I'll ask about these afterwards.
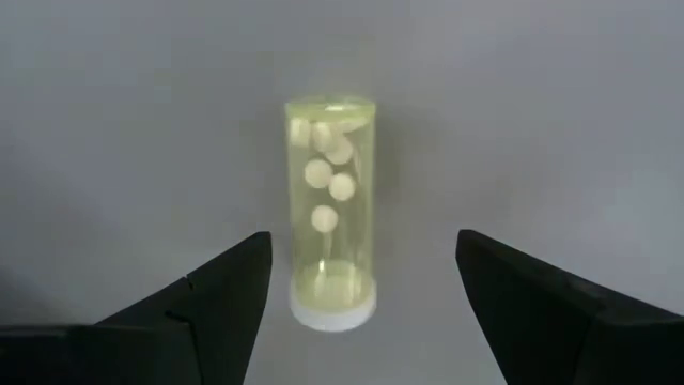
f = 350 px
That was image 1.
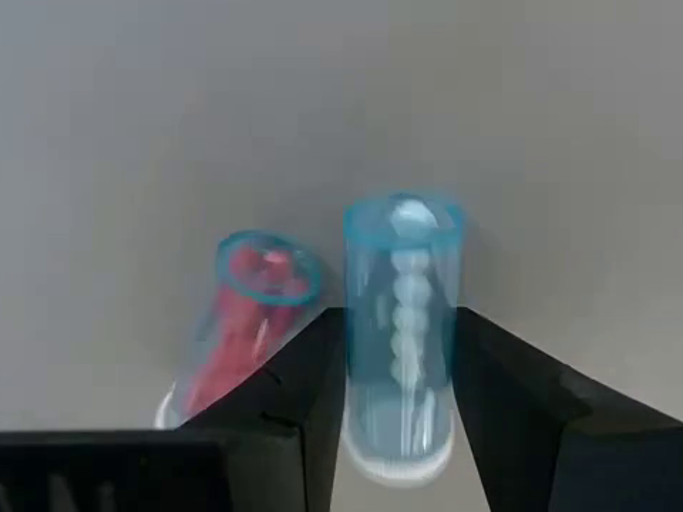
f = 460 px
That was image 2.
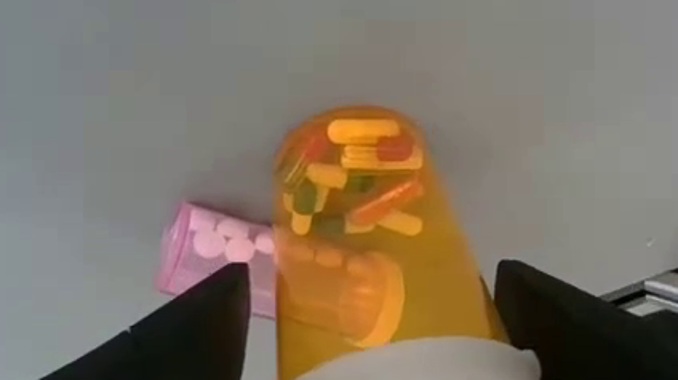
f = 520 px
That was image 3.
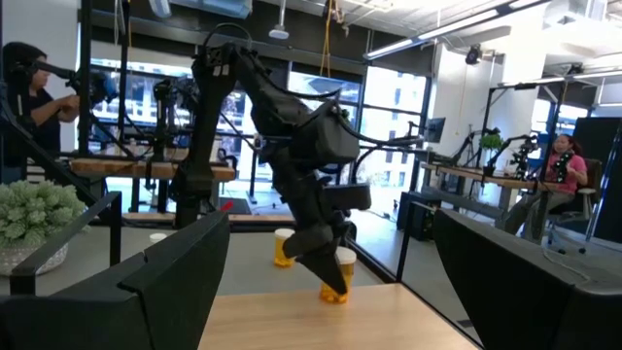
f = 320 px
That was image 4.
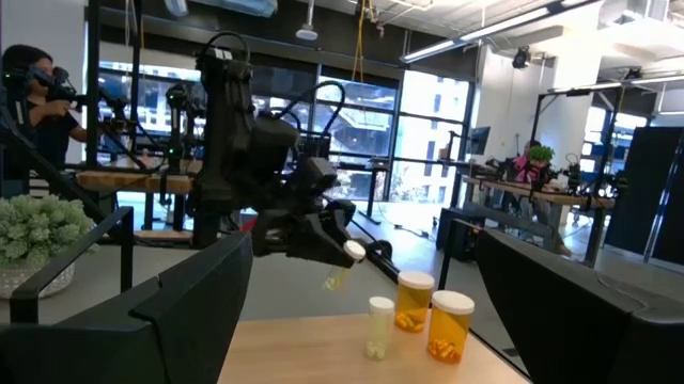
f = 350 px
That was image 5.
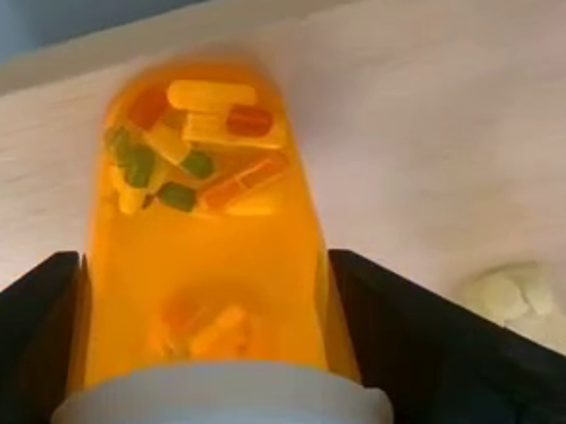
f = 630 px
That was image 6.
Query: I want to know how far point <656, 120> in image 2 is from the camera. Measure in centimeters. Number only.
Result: 7.9
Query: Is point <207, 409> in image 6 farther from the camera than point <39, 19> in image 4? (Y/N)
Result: N
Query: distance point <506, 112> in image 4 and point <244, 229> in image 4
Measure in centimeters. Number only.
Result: 377.2
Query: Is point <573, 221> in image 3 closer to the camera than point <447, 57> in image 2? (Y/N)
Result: N
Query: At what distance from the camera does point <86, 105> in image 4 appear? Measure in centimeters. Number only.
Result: 148.0
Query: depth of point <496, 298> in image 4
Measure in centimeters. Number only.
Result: 7.9
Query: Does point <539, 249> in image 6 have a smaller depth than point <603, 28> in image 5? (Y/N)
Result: Y
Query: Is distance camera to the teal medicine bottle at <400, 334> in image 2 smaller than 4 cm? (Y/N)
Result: N
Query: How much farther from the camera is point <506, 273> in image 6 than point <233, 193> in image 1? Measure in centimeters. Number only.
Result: 7.3
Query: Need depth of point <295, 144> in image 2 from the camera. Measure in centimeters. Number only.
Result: 9.3
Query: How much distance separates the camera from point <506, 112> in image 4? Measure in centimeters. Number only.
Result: 354.9
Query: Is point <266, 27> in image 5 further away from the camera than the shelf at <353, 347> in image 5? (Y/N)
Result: Y
